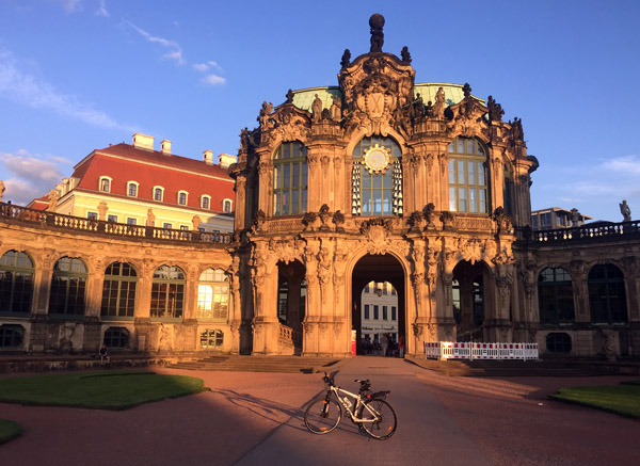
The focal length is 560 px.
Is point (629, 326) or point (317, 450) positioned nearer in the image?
point (317, 450)

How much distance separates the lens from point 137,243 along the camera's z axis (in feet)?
146

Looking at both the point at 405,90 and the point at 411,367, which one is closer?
the point at 411,367

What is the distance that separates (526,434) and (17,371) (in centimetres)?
2758

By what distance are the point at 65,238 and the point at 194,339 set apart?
12.7 m

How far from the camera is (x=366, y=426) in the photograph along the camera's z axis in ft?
44.7

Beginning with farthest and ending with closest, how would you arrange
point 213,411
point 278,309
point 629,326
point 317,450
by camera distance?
point 278,309, point 629,326, point 213,411, point 317,450

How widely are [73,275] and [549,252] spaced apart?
36026 mm

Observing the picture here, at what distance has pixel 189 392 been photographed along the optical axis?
21.4m

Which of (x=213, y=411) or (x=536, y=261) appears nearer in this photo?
(x=213, y=411)

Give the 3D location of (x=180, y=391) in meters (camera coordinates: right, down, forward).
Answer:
(-5.29, 6.04, 21.30)

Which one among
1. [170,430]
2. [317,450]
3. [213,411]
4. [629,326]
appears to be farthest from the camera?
[629,326]

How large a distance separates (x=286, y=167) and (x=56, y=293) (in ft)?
62.7

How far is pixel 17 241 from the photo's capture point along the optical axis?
38781mm

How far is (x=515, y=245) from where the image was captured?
42.5 m

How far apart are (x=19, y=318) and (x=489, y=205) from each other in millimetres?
33814

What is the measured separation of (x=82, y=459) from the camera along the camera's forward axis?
444 inches

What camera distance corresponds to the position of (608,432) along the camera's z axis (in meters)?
14.7

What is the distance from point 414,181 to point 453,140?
14.7ft

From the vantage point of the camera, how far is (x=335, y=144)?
132 ft

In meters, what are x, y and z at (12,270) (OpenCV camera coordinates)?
(-21.16, 2.57, 38.53)

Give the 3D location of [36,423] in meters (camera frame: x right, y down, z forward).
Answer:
(-7.59, 5.12, 15.02)

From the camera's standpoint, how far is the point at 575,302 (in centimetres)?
4169
